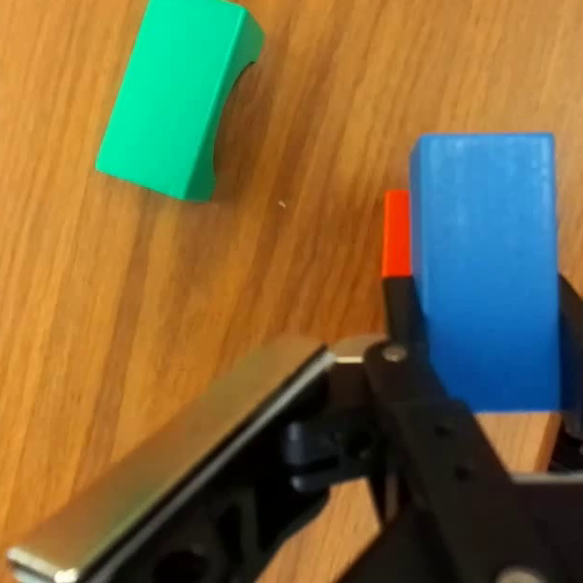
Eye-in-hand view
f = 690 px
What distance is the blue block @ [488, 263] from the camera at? 15.4cm.
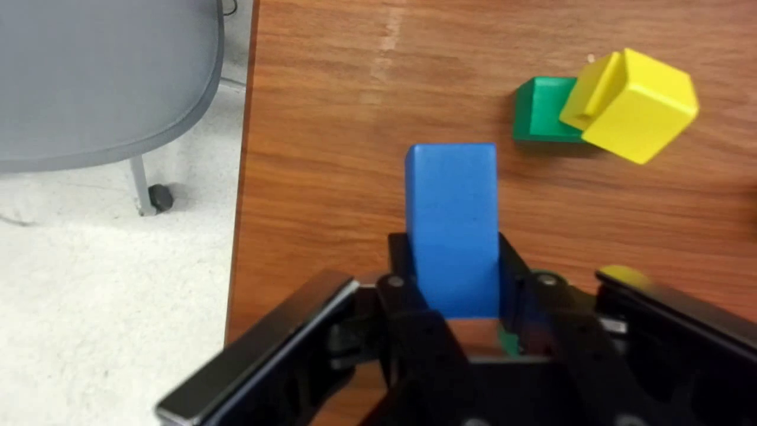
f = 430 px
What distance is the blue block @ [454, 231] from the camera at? 15.4cm.
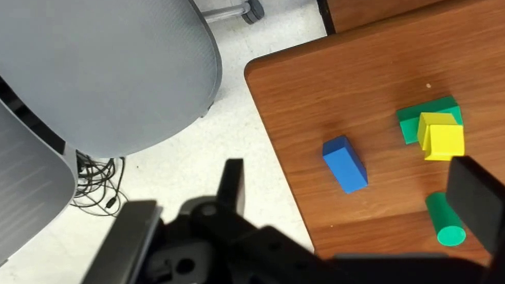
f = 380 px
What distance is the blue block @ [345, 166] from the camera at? 43.4cm.
